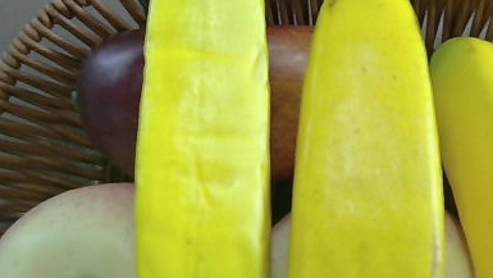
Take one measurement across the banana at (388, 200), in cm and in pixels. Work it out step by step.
Actual span ≈ 3.2 cm
Edge pixels: (294, 200), (442, 201)
Span in pixels = √((442 - 294)² + (201 - 200)²) = 148 px
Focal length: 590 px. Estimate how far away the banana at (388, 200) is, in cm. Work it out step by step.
Distance = focal length × actual span / span in pixels = 590 × 3.2 / 148 = 12.8 cm
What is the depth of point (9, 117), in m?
0.227
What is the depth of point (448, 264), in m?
0.160
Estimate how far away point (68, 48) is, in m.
0.223
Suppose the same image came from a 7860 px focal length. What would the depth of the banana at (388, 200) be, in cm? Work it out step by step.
Distance = focal length × actual span / span in pixels = 7860 × 3.2 / 148 = 169.9 cm
